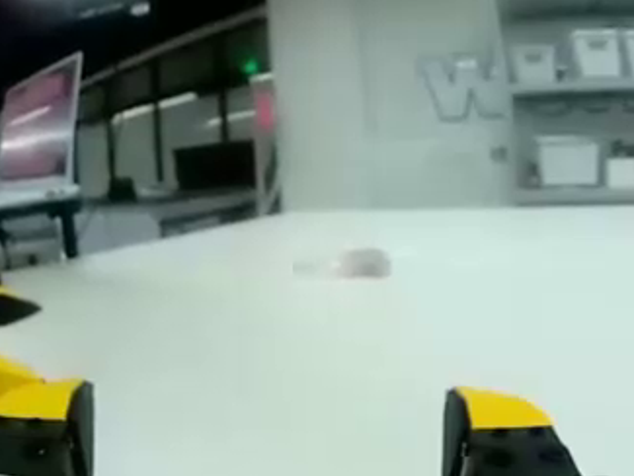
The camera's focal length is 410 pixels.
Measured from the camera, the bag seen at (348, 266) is 20.6 in away.
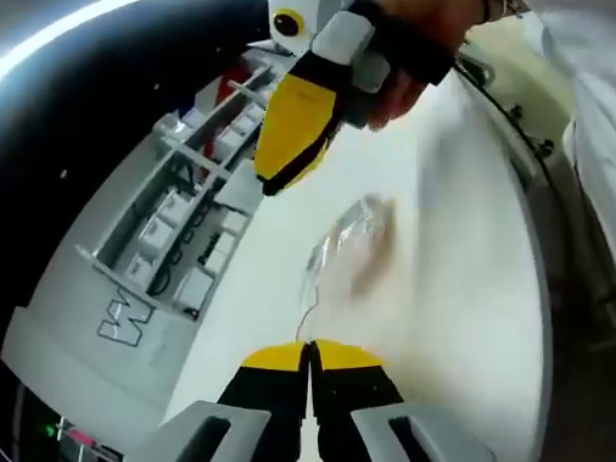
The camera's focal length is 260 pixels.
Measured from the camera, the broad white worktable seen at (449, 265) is 4.4 in away.
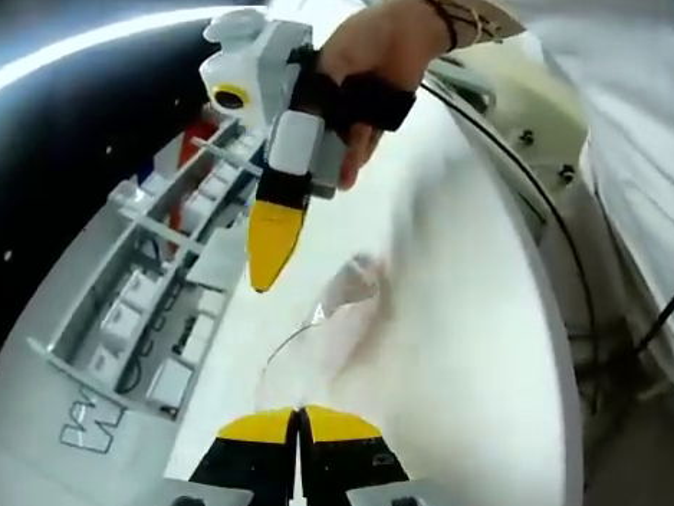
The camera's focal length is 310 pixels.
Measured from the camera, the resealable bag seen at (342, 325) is 8.6 in away.
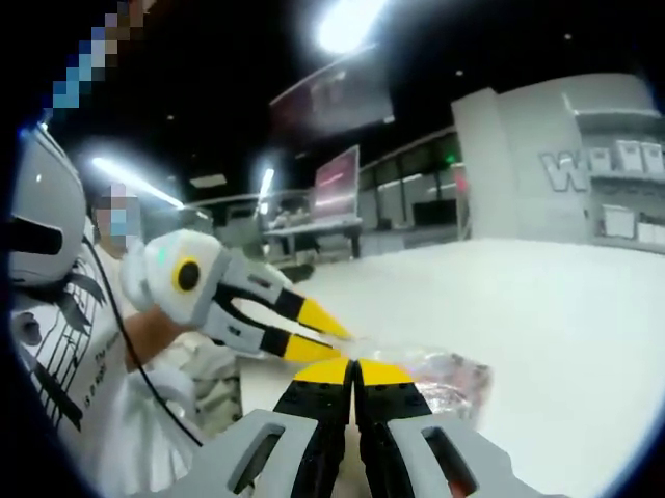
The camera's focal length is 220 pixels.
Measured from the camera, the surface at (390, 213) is 169.7 in away.
